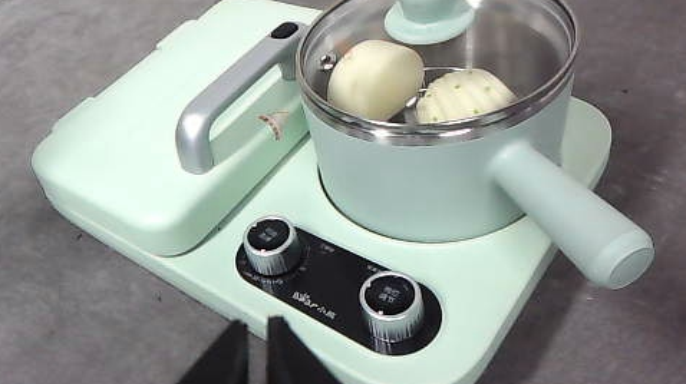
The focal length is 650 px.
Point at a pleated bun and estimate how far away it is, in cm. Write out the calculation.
Position in the image: (467, 98)
Edges: (415, 108), (502, 84)
Span in the image = sqrt((502 - 415)^2 + (108 - 84)^2) = 90 px
Real span: about 5.2 cm
Depth = focal length * real span / span in the image = 650 * 5.2 / 90 = 37.6 cm
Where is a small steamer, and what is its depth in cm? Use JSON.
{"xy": [438, 152], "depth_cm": 33.8}
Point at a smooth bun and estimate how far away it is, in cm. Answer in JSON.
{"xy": [375, 78], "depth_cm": 41.3}
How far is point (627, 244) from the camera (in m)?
0.282
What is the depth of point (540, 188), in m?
0.322
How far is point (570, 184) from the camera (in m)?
0.313
